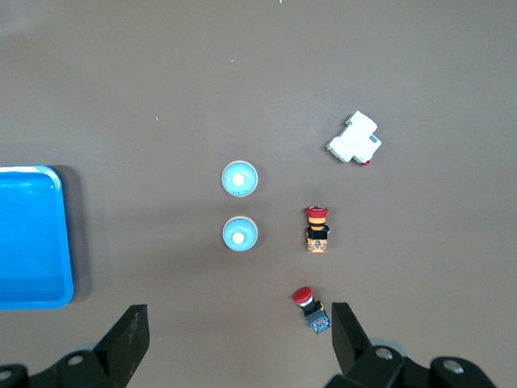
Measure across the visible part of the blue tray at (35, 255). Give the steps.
Physical size: about 26.4 cm
Edge pixels: (36, 166), (36, 308)
Size in pixels = 308 - 166 = 142 px
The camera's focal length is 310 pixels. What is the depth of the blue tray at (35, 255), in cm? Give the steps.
Distance from the camera = focal length * physical size / size in pixels = 310 * 26.4 / 142 = 57.6 cm
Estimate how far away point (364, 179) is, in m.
0.55
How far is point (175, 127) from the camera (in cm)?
55.7
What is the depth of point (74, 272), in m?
0.59
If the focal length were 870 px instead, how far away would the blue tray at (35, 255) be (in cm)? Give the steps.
Distance from the camera = focal length * physical size / size in pixels = 870 * 26.4 / 142 = 161.7 cm
